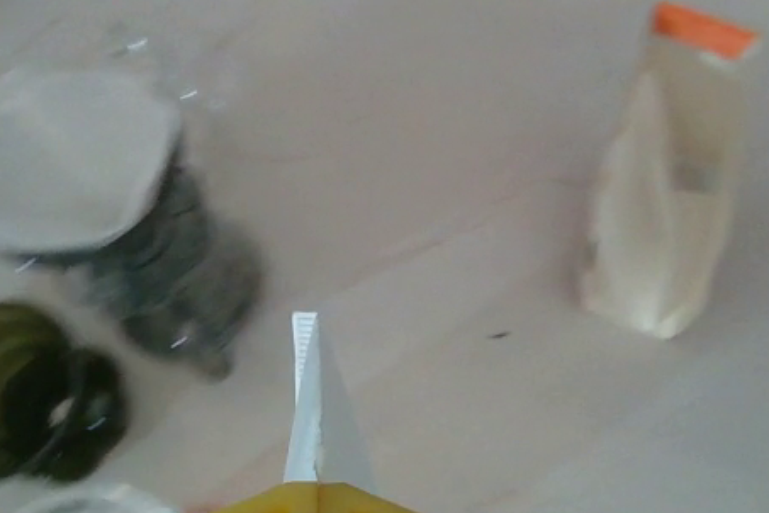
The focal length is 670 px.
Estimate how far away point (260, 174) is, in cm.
49.6
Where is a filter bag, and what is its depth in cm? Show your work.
Pixel: (664, 175)
Edge pixels: (622, 325), (726, 23)
Size in the image = sqrt((726 - 622)**2 + (325 - 23)**2) = 319 px
True size ~ 17.6 cm
Distance from the camera = focal length * true size / size in the image = 670 * 17.6 / 319 = 37.0 cm
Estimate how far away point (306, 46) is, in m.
0.53
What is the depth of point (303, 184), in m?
0.49
